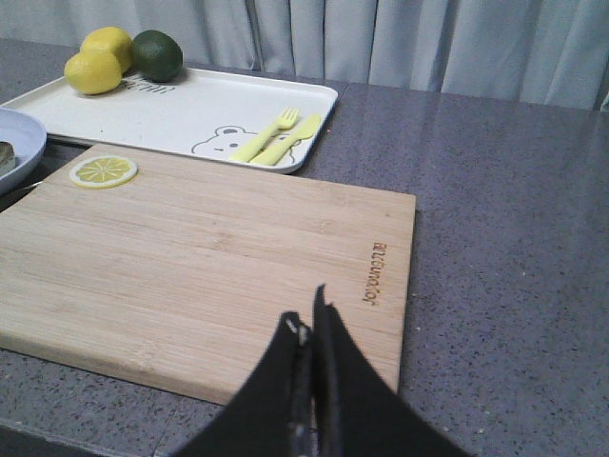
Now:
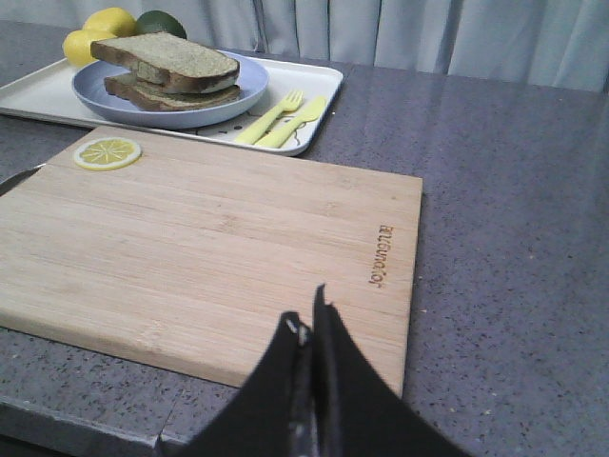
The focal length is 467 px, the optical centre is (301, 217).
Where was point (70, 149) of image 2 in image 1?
[67, 167]
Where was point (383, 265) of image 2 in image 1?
[376, 282]
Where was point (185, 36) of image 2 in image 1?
[180, 55]
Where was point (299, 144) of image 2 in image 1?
[294, 161]
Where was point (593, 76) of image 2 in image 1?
[584, 94]
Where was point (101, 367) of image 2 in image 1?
[94, 386]
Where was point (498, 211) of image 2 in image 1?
[490, 228]
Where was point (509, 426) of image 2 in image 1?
[502, 444]
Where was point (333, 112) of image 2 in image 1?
[328, 130]
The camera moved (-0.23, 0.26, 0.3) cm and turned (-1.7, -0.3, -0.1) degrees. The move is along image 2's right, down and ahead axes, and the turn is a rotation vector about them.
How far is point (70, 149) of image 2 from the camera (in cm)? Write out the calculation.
In image 1: (67, 167)
Lens distortion: small
With the camera's turn undone = (67, 167) rotated by (1.7, 0.3, 0.1) degrees = (69, 153)
Shift in y = 153 − 149 = 4 px, too small to triangulate
Estimated depth ≈ 44.2 cm
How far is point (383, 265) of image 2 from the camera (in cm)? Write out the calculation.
In image 1: (376, 282)
Lens distortion: small
With the camera's turn undone = (376, 282) rotated by (1.7, 0.3, 0.1) degrees = (378, 268)
Shift in x = 378 − 383 = -5 px, too small to triangulate
Estimated depth ≈ 33.0 cm
